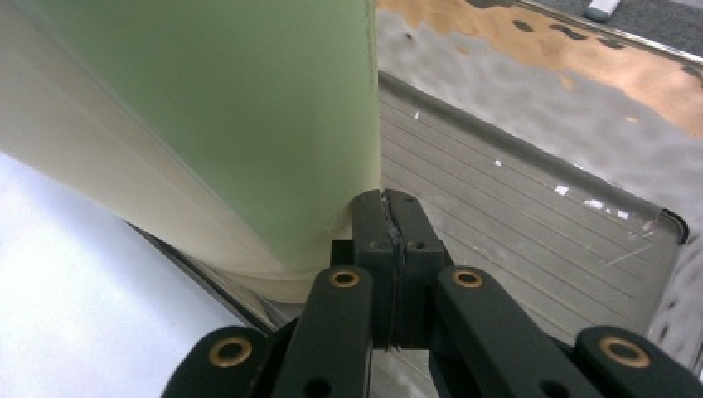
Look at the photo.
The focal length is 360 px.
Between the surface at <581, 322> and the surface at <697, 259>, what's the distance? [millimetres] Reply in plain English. The surface at <581, 322> and the surface at <697, 259> are 54 mm apart.
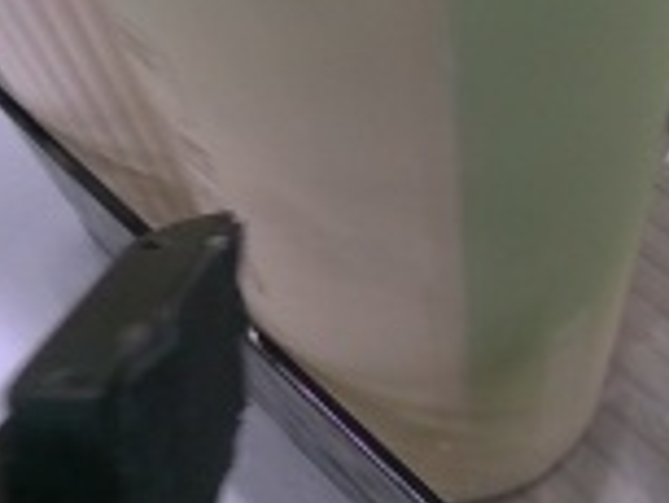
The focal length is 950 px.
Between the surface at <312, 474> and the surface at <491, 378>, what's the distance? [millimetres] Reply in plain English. The surface at <312, 474> and the surface at <491, 378> are 82 mm apart.
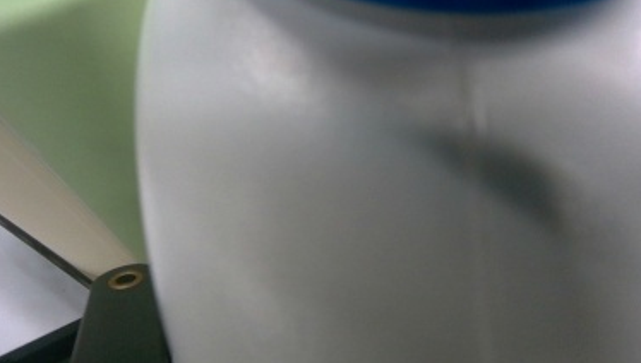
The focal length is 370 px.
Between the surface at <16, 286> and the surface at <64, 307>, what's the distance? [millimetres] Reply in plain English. The surface at <16, 286> and the surface at <64, 307> are 34 mm apart.
